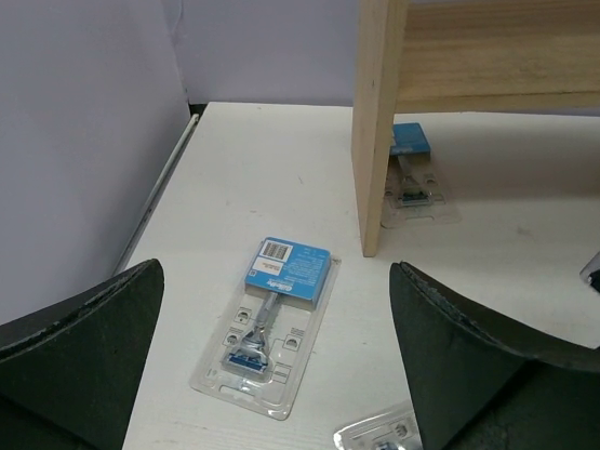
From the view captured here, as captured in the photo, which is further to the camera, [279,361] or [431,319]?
[279,361]

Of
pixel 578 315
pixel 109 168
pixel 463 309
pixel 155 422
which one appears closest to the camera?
pixel 463 309

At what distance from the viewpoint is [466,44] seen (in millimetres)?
405

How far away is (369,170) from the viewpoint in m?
0.427

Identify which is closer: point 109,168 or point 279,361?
point 279,361

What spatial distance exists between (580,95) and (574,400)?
0.371 meters

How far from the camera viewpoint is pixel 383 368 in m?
0.419

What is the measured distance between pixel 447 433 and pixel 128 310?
0.284 feet

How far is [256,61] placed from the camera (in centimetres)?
68.7

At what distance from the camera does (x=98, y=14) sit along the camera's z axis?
486 mm

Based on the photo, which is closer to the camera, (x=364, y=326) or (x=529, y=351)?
(x=529, y=351)

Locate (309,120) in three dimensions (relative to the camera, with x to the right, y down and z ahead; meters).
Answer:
(0.016, -0.173, 0.702)

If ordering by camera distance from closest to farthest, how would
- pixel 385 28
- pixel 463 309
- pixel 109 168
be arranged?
pixel 463 309 → pixel 385 28 → pixel 109 168

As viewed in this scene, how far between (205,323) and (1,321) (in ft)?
0.630

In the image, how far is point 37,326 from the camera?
8.5 cm

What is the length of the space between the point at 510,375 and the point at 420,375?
0.050m

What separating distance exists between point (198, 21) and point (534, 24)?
1.525ft

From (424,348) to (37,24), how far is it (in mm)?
460

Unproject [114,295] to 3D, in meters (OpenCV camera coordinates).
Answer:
(-0.047, 0.018, 0.107)

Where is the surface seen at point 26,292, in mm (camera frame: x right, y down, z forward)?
(-275, 68, 418)

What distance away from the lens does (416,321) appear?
4.70 inches

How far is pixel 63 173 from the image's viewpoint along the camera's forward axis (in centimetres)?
45.6

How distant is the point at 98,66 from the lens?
0.499 m
